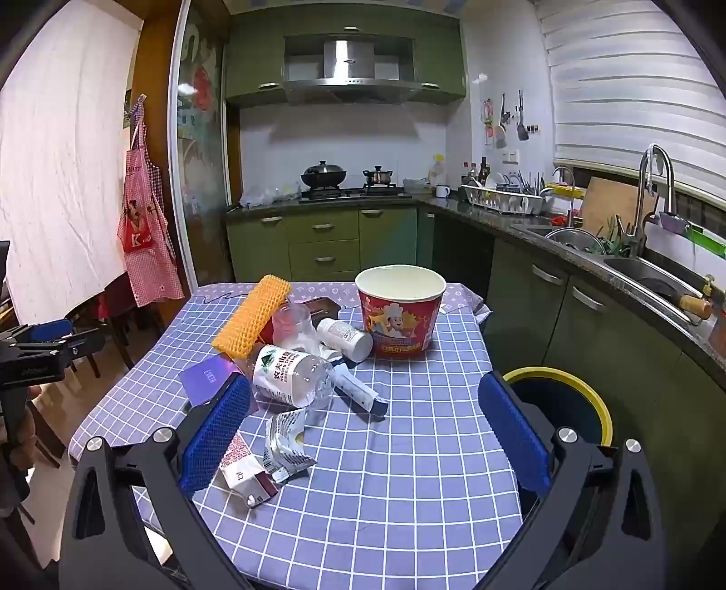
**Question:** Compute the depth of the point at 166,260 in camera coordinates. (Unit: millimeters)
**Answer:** It's 1048 millimetres away.

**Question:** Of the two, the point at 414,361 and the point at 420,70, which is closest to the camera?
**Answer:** Should be the point at 414,361.

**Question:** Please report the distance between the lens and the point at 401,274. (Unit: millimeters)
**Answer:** Its depth is about 452 millimetres.

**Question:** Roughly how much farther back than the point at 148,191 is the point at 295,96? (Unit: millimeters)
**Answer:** 656 millimetres.

